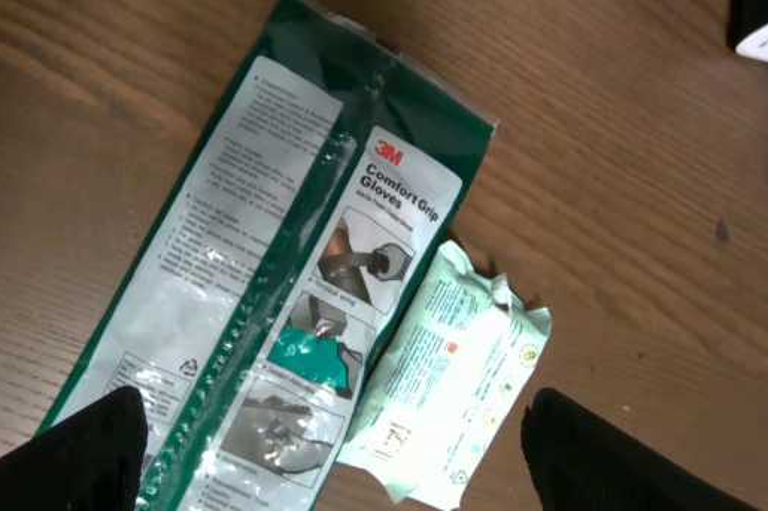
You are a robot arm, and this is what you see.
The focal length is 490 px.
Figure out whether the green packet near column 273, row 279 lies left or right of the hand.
Left.
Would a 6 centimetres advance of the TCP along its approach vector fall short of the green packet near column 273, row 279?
Yep.
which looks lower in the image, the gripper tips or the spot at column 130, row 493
The spot at column 130, row 493.
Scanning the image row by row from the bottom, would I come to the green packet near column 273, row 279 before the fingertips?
Nope.
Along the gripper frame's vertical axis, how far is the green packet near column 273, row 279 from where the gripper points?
4.9 centimetres down.
